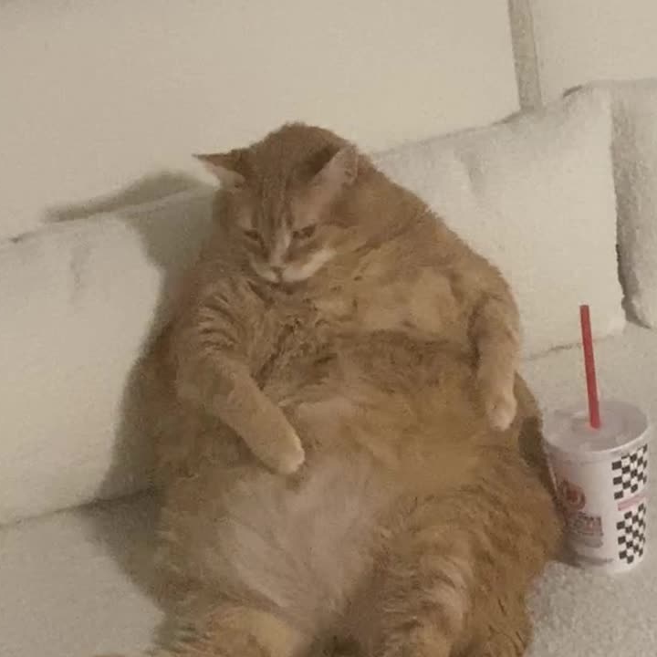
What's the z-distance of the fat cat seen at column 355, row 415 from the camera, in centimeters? 169
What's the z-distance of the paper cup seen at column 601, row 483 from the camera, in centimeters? 164
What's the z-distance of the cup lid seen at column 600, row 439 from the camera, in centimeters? 165
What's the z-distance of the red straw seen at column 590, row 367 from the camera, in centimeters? 164
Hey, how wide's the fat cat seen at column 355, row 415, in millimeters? 337
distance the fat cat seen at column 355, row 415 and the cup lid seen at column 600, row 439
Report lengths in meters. 0.22
